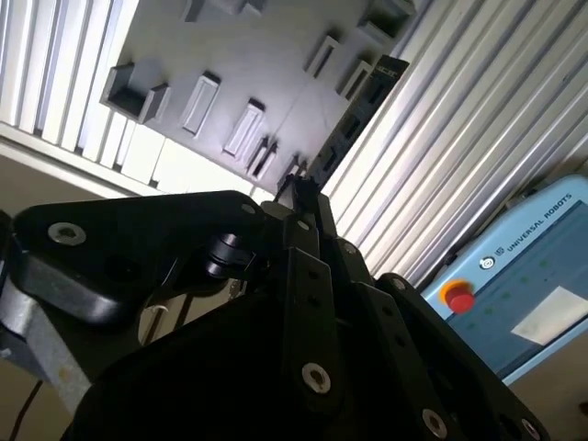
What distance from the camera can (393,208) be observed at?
0.407m

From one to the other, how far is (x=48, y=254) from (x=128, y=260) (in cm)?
1.4

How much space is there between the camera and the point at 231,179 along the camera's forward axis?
15.23 inches

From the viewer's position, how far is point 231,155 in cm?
35.9

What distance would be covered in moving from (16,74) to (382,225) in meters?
0.395

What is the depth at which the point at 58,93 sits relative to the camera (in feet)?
1.123

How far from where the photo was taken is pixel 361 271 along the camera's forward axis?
11.4cm

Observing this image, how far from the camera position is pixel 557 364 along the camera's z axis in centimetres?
181.7

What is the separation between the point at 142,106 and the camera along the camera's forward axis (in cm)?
30.8

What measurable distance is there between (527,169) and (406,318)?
367 mm

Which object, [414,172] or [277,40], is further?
[414,172]

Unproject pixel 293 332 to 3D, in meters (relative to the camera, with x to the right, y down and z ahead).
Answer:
(0.000, 0.022, 0.070)

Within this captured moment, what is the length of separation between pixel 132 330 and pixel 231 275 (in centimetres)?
3.9

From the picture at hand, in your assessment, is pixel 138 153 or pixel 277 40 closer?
pixel 277 40

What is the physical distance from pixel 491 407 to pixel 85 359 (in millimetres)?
80

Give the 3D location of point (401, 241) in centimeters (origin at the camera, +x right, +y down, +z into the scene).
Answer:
(12.7, 2.5, 42.8)

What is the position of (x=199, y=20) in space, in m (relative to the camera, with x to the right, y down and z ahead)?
(-0.080, -0.171, 0.309)

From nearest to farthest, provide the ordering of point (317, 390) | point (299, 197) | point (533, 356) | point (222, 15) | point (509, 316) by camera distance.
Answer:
point (317, 390) < point (299, 197) < point (222, 15) < point (509, 316) < point (533, 356)

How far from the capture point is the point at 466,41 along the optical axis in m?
0.326

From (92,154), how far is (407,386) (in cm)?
39.1

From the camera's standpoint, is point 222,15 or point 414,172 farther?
point 414,172

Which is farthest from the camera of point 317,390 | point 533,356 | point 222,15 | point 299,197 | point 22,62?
point 533,356

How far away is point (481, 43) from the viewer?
0.327 m
